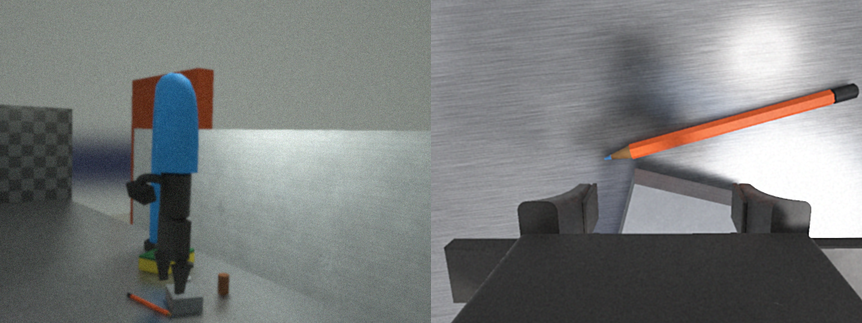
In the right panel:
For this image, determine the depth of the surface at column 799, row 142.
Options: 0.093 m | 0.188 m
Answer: 0.188 m
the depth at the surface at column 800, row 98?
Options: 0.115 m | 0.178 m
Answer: 0.178 m
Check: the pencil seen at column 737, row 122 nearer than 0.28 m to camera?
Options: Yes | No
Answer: Yes
